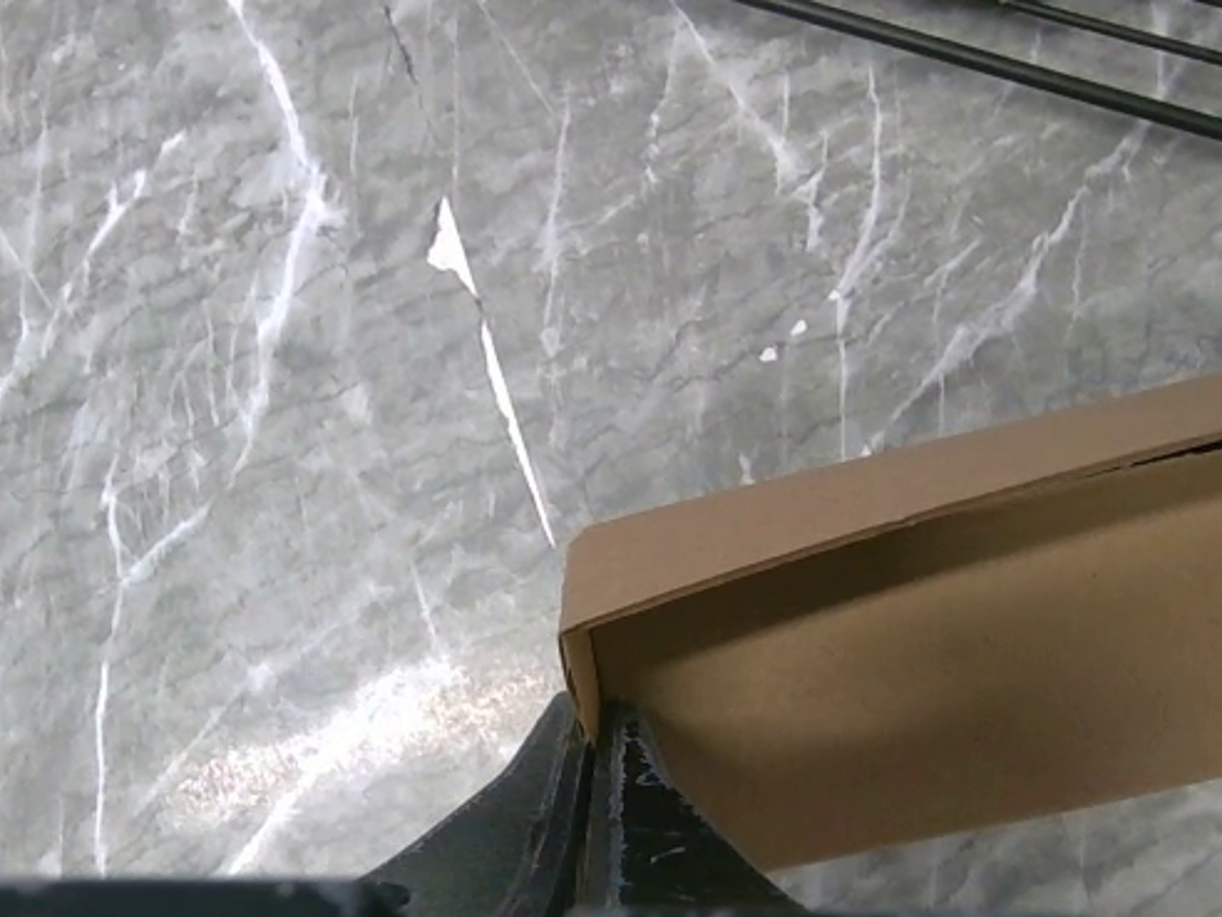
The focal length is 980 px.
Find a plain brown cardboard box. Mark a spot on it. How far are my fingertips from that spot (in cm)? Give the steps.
Where the fingertips would meet: pixel (603, 718), depth ≈ 14.9 cm
Plain brown cardboard box: pixel (1173, 585), depth ≈ 14.6 cm
Forward = object depth − fingertip depth = 14.6 − 14.9 = -0.3 cm
Right of the fingertips ≈ 8.6 cm
Down from the fingertips ≈ -2.0 cm
Straight-line distance = √(forward² + right² + down²) = √((-0.3)² + 8.6² + (-2.0)²) = 8.8 cm
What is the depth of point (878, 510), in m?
0.133
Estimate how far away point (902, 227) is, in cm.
25.6
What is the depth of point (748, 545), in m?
0.134
